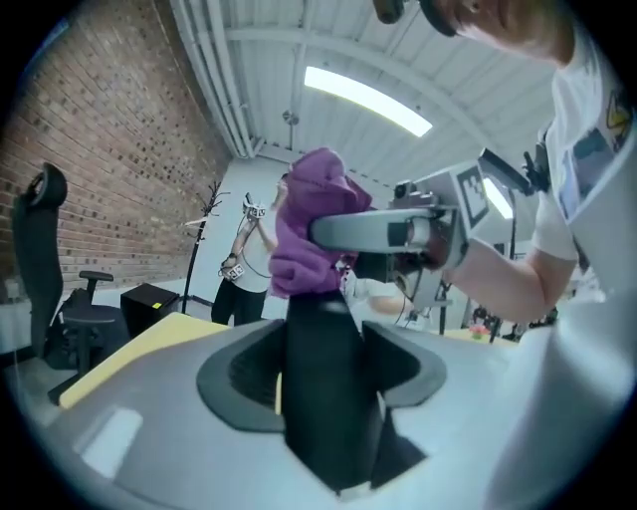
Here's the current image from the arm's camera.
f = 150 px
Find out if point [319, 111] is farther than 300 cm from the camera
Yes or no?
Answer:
No.
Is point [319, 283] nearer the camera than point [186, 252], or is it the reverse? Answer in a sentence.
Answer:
The nearer one is point [319, 283].
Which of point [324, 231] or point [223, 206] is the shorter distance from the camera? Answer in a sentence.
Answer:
Point [324, 231] is nearer.
